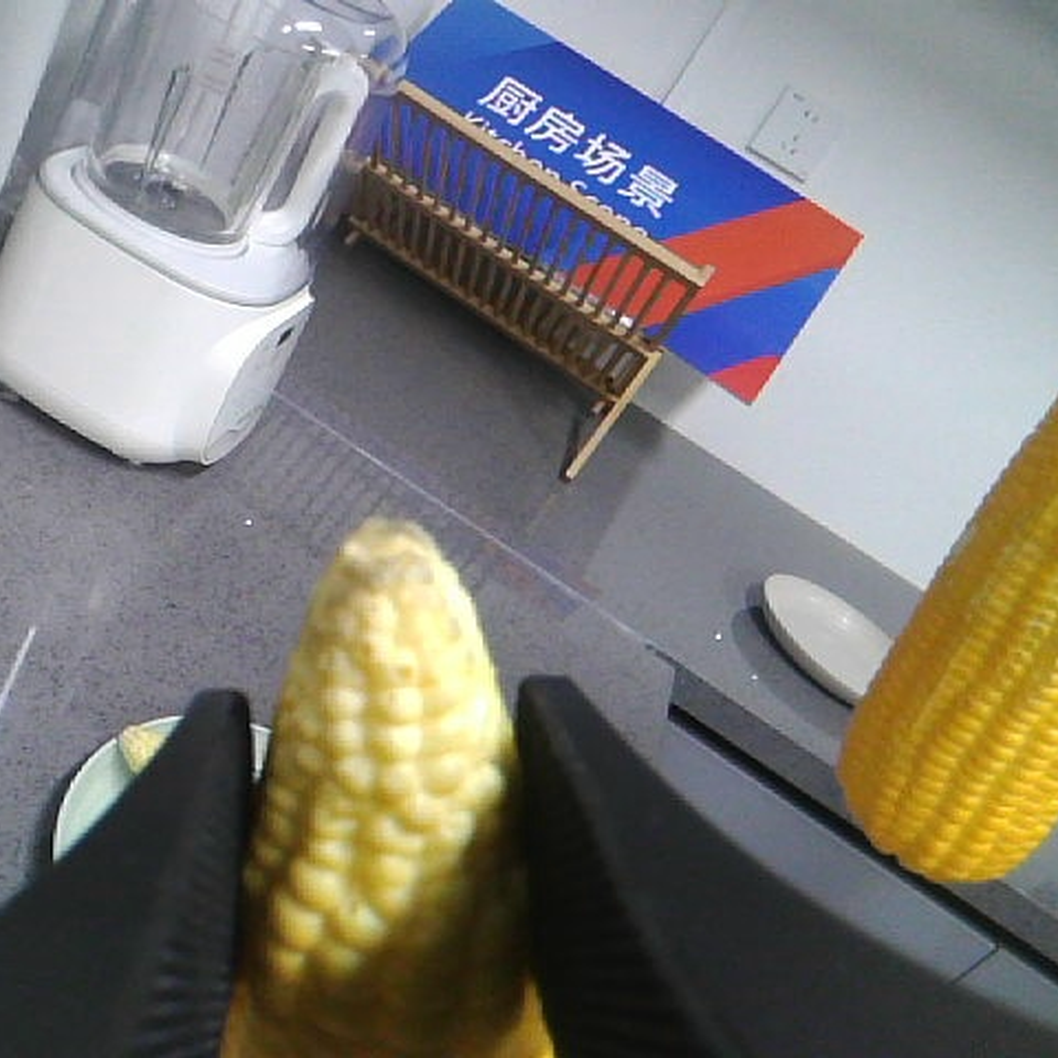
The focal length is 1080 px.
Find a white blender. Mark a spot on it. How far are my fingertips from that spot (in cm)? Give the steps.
Where the fingertips would meet: at (380, 755), depth ≈ 12.0 cm
White blender: at (148, 298), depth ≈ 74.1 cm
Forward = object depth - fingertip depth = 74.1 - 12.0 = 62.1 cm
Right of the fingertips ≈ -15.7 cm
Down from the fingertips ≈ -15.7 cm
Distance = sqrt(forward^2 + right^2 + down^2) = sqrt(62.1^2 + (-15.7)^2 + (-15.7)^2) = 65.9 cm
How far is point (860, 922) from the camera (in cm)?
104.1
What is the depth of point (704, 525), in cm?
130.2
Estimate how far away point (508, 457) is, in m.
1.190
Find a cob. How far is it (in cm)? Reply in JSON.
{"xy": [981, 726], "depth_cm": 26.5}
